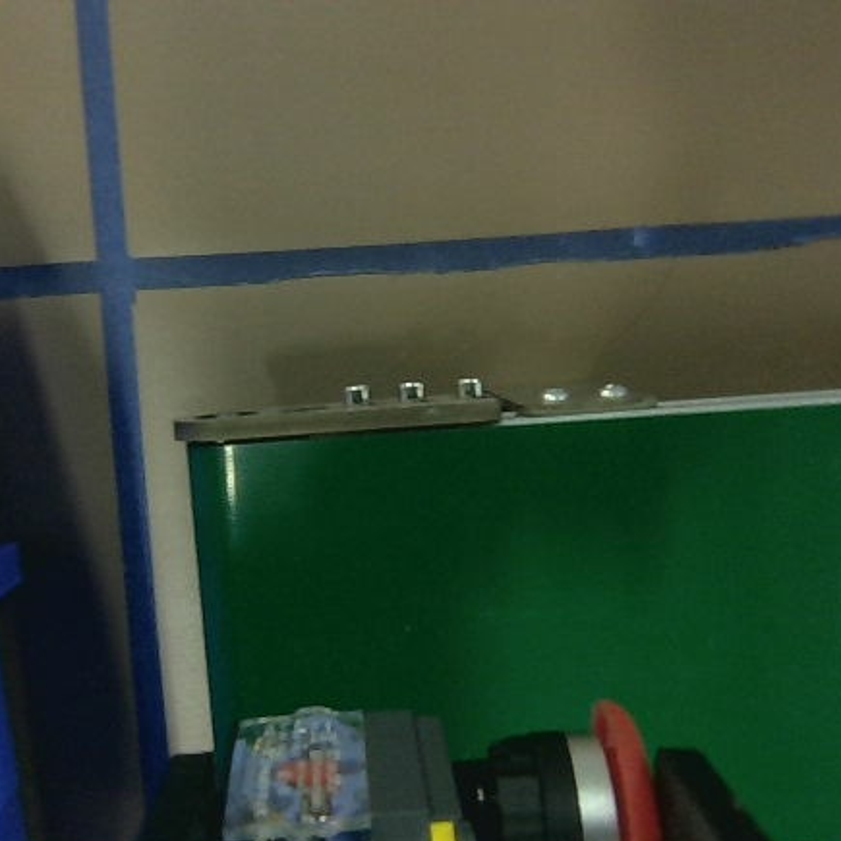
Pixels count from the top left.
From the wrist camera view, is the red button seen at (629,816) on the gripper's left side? Nope.
